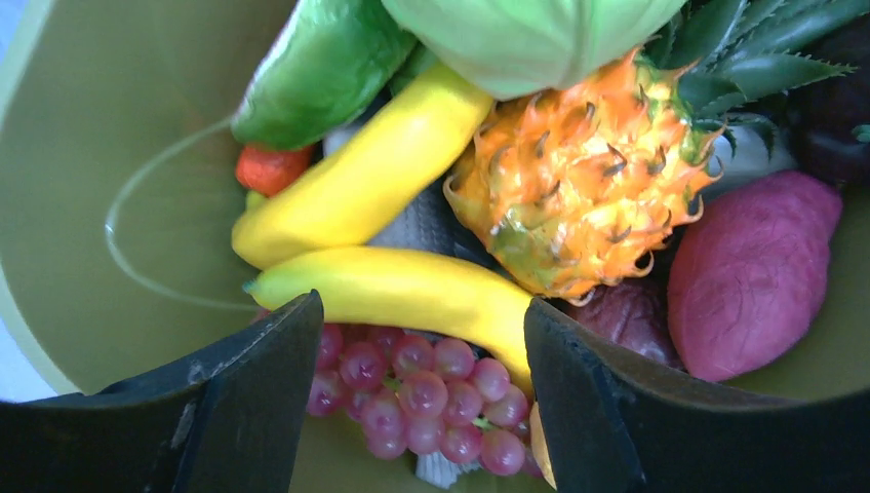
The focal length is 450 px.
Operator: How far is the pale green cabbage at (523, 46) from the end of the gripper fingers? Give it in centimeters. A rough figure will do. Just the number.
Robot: 8
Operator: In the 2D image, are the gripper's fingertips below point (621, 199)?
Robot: yes
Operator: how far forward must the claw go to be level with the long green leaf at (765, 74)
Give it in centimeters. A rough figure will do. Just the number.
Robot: 8
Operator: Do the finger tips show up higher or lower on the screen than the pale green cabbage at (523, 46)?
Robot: lower
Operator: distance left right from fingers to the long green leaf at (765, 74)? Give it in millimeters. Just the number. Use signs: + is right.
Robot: +129
